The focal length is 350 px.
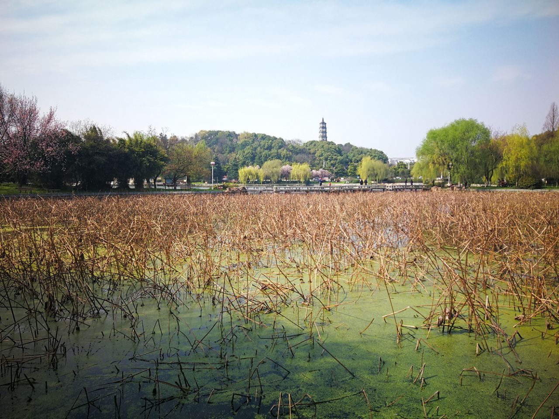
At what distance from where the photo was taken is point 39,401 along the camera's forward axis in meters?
2.45

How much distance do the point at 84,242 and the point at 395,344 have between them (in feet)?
15.1

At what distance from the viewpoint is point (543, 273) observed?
13.8 feet

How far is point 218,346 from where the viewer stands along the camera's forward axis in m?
3.29

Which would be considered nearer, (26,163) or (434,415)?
(434,415)

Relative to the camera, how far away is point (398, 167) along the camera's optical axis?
7875cm

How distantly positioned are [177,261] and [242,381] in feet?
11.4

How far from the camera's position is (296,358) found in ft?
10.0

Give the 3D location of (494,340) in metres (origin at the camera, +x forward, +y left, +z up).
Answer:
(3.36, -2.07, -1.26)

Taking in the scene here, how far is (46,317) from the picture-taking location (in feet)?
12.7

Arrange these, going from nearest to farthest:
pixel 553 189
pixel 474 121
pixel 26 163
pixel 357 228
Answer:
pixel 357 228 → pixel 26 163 → pixel 553 189 → pixel 474 121

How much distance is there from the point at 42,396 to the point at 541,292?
4663mm

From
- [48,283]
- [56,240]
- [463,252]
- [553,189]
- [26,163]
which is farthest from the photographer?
[553,189]

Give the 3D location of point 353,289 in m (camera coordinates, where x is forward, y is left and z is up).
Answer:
(5.14, -1.10, -1.17)

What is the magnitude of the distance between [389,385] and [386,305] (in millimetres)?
1873

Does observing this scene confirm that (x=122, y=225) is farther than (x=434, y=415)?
Yes

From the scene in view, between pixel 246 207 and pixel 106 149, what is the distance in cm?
1843

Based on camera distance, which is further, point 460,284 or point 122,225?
point 122,225

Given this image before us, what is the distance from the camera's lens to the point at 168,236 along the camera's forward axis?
6312 millimetres

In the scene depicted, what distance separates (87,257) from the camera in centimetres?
600

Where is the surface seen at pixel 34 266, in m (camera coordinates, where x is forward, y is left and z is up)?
(5.52, 3.86, -0.91)

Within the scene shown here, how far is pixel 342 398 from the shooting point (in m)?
2.52

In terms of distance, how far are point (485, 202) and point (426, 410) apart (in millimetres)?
11365
